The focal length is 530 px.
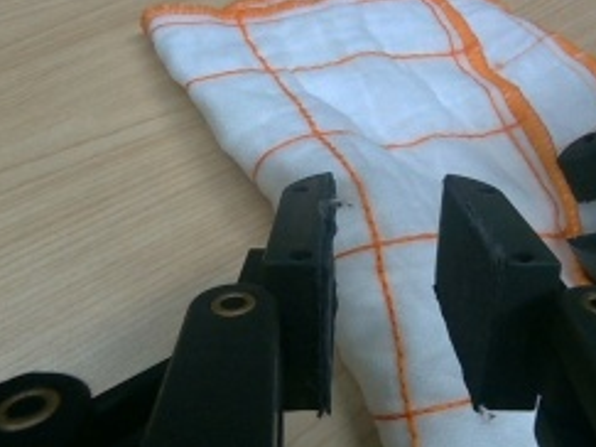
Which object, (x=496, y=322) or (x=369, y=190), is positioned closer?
(x=496, y=322)

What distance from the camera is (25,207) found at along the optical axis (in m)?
0.172

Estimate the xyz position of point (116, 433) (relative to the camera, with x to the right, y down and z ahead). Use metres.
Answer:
(-0.022, 0.026, 0.068)

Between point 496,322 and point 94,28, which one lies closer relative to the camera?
point 496,322

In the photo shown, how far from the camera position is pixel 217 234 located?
0.563 feet

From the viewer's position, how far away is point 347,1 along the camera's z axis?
0.732 ft

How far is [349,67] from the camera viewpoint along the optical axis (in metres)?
0.200

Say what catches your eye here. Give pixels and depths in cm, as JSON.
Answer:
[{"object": "cloth", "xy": [396, 143], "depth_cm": 18.4}]

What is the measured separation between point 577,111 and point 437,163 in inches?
2.83

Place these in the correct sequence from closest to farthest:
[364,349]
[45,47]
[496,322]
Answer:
[496,322]
[364,349]
[45,47]

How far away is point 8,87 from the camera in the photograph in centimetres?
19.7

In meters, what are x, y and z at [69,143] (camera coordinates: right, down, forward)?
(-0.077, -0.027, 0.186)

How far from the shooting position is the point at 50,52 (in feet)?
0.677

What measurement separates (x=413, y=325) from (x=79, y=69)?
15.6 centimetres

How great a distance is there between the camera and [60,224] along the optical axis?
17.0 cm

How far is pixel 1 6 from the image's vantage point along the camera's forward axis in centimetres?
21.7
